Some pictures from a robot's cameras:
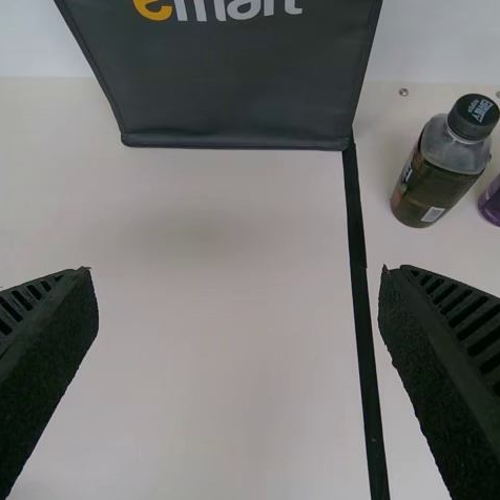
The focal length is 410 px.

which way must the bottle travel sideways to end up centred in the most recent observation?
left

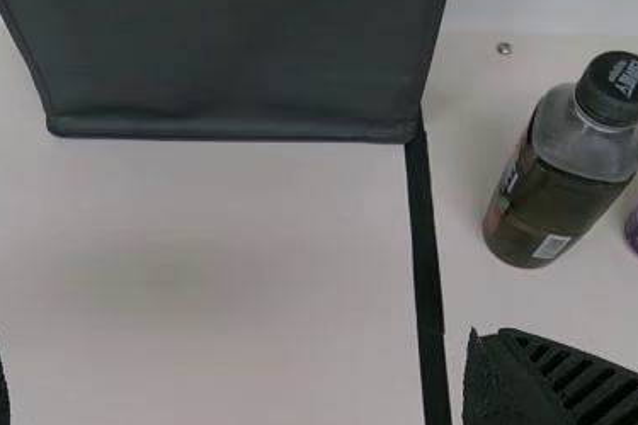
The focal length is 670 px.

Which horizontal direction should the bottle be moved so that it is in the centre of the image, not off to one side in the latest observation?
left

